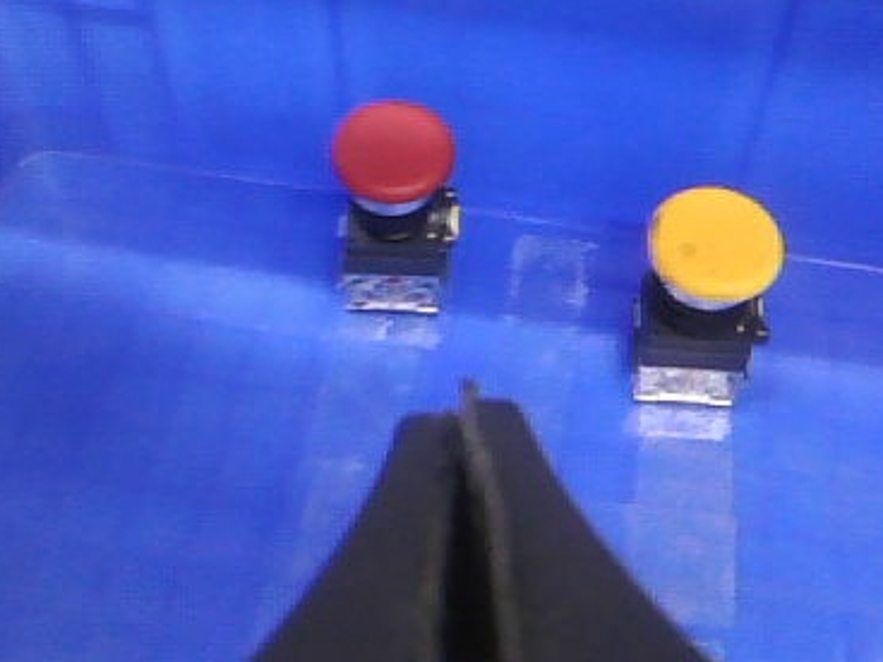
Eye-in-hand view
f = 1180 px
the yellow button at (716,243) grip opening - 0.038 m
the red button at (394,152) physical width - 0.038 m
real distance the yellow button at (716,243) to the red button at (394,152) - 0.100 m
